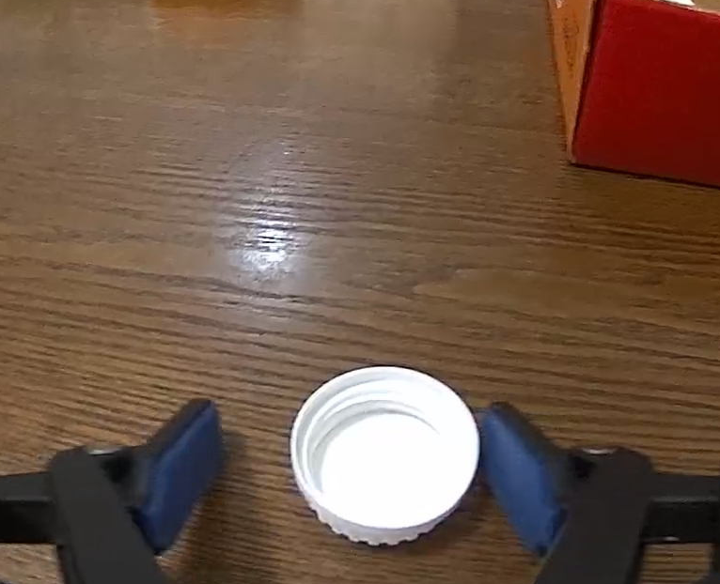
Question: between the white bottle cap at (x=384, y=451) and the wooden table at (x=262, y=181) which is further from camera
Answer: The wooden table.

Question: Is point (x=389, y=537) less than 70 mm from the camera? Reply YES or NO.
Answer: NO.

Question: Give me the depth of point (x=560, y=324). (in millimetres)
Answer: 196 mm.

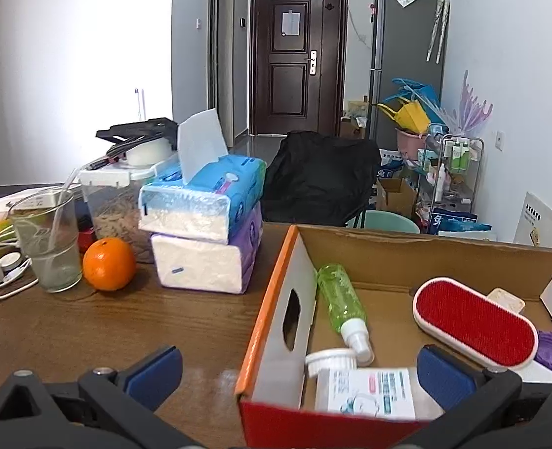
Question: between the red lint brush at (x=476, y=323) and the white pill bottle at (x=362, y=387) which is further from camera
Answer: The red lint brush.

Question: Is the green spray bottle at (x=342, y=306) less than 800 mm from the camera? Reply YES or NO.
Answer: YES.

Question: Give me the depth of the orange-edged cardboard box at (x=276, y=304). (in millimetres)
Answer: 272 mm.

